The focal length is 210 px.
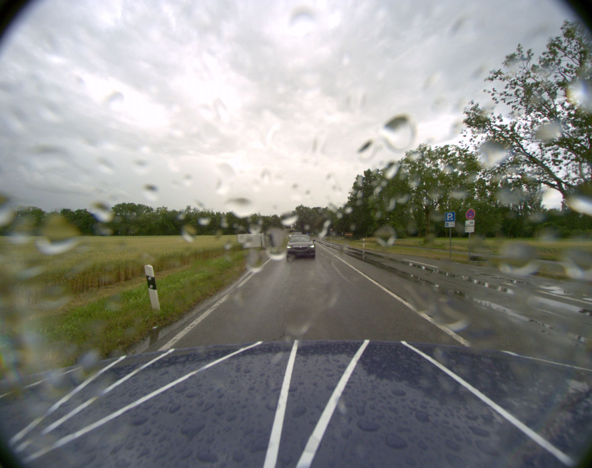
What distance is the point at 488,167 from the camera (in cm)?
1395

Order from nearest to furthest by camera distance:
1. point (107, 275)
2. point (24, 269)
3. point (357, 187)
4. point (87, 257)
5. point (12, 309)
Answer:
point (12, 309) → point (24, 269) → point (107, 275) → point (87, 257) → point (357, 187)

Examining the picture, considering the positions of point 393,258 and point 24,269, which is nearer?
point 24,269

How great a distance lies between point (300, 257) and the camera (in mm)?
14208

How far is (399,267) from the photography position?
1007 centimetres

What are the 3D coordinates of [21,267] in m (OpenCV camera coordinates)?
(-9.28, 1.05, 6.99)

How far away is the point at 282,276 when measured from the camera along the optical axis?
8.23 meters

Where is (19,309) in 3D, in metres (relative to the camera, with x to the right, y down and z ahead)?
(-7.16, 1.88, 5.36)

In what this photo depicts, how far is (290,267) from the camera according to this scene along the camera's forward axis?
33.7 feet

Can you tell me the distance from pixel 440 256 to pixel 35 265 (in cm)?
2182

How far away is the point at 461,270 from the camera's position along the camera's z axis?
955 cm

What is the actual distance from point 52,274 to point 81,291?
1033mm

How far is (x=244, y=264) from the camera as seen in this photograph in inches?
458

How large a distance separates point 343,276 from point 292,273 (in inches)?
83.6

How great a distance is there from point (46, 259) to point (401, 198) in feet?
117

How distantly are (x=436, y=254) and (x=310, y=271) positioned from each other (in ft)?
43.1

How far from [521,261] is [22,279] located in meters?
21.9

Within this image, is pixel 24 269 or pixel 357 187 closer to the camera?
pixel 24 269

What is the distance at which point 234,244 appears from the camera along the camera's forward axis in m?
22.8

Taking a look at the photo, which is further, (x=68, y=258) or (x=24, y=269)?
(x=68, y=258)

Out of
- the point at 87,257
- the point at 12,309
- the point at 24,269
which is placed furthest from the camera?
the point at 87,257

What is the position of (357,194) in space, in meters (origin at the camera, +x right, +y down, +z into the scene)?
(12.35, -8.50, 42.52)

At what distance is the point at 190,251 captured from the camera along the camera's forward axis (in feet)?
45.3
